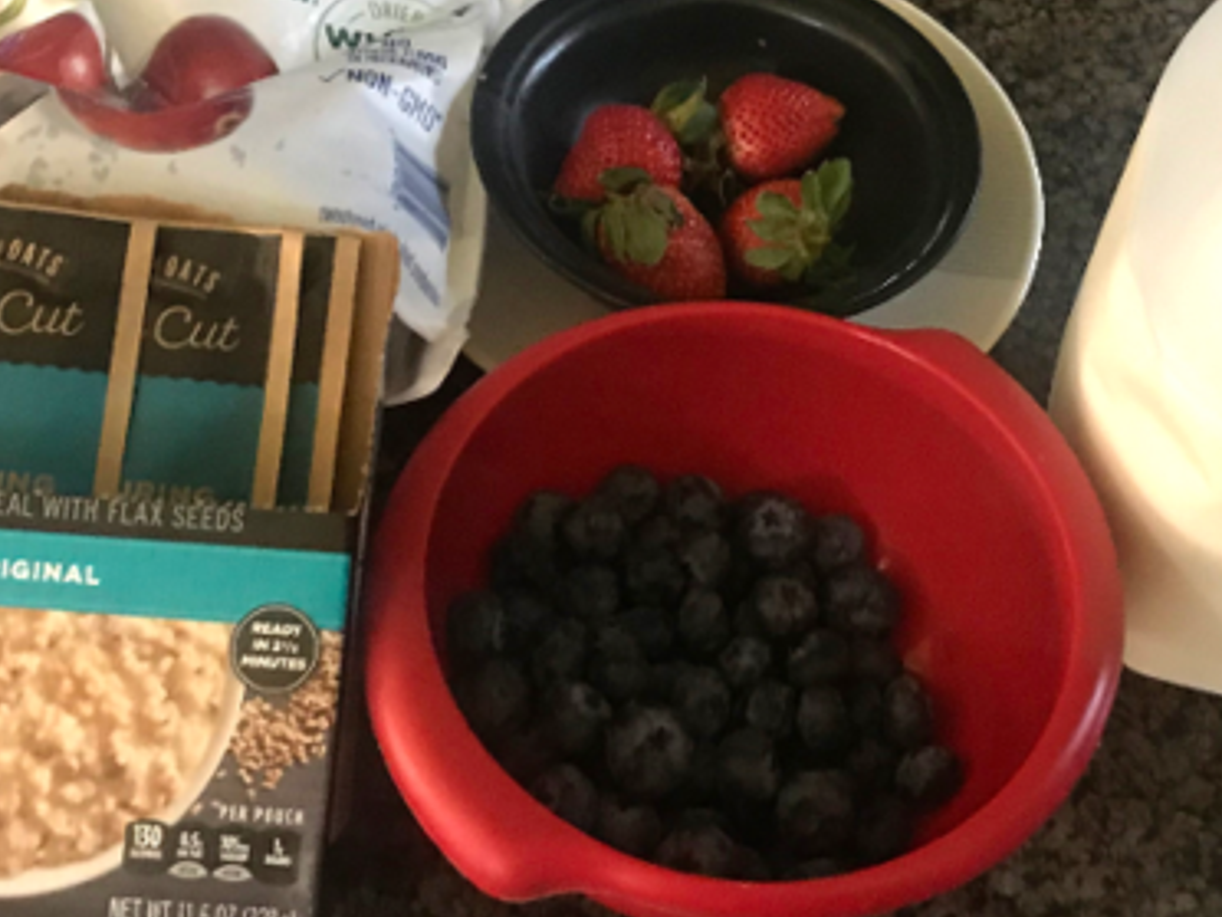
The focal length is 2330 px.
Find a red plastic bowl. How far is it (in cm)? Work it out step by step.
Pixel: (829, 451)
Edges: (369, 596), (1111, 563)
Size in the image = sqrt((1111 - 369)^2 + (596 - 563)^2) = 743 px
Physical size ≈ 19.3 cm
Distance from the camera = focal length * physical size / size in the image = 2330 * 19.3 / 743 = 60.5 cm
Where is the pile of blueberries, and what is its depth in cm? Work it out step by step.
Pixel: (701, 678)
Edges: (497, 580), (944, 797)
Size in the image = sqrt((944 - 497)^2 + (797 - 580)^2) = 497 px
Physical size ≈ 12.8 cm
Distance from the camera = focal length * physical size / size in the image = 2330 * 12.8 / 497 = 60.0 cm
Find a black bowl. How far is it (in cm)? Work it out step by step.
Pixel: (717, 50)
Edges: (487, 64), (973, 142)
Size in the image = sqrt((973 - 487)^2 + (142 - 64)^2) = 492 px
Physical size ≈ 15.3 cm
Distance from the camera = focal length * physical size / size in the image = 2330 * 15.3 / 492 = 72.5 cm
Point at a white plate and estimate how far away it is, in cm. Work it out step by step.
Pixel: (927, 304)
Edges: (487, 225), (1039, 192)
Size in the image = sqrt((1039 - 487)^2 + (225 - 192)^2) = 553 px
Physical size ≈ 16.7 cm
Distance from the camera = focal length * physical size / size in the image = 2330 * 16.7 / 553 = 70.4 cm
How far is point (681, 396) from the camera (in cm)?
63.1
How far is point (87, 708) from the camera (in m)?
0.546
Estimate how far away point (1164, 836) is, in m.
0.618
